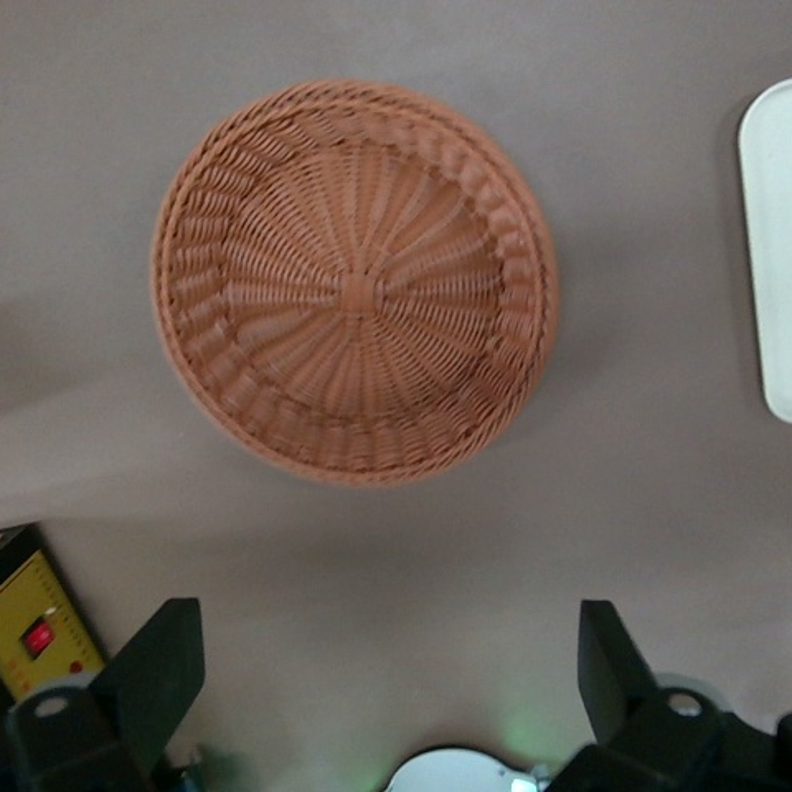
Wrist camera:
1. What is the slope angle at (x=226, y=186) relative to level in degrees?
59
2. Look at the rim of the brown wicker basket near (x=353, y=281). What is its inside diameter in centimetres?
27.4
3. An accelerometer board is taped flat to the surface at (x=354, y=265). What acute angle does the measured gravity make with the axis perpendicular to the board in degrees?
2
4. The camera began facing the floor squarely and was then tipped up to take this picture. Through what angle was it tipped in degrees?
21
